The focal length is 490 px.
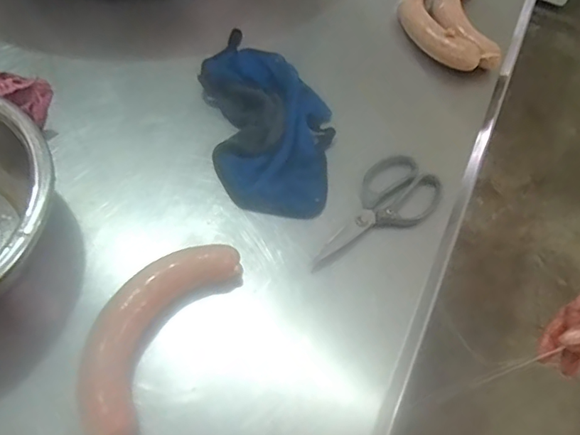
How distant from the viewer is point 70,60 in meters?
0.803

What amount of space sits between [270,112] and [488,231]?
1.171 m

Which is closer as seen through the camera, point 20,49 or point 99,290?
point 99,290

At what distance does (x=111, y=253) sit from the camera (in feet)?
1.816

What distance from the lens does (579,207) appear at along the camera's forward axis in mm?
1670

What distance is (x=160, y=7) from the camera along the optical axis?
0.835 meters

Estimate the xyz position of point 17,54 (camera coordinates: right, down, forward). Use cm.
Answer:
(-42.0, -25.2, 76.2)

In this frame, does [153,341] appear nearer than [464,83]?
Yes

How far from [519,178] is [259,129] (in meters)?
1.380

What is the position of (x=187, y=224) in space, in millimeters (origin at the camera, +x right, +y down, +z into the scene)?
(-122, 9, 585)

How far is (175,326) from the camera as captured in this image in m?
0.501

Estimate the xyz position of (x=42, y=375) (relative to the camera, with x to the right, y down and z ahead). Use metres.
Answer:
(-0.243, 0.155, 0.484)

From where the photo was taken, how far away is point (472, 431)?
1247mm

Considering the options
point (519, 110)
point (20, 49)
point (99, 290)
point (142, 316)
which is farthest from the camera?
point (519, 110)

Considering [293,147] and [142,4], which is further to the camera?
[142,4]

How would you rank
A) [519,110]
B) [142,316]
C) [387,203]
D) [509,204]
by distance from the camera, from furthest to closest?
1. [519,110]
2. [509,204]
3. [387,203]
4. [142,316]

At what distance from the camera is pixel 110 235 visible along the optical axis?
1.861ft

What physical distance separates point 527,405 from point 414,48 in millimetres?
996

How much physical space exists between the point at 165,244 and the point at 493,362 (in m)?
1.099

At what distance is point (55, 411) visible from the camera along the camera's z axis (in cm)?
47.0

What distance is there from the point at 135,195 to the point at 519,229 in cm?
138.6

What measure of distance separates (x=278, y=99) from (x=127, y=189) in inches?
8.76

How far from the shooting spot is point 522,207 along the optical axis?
5.462 feet
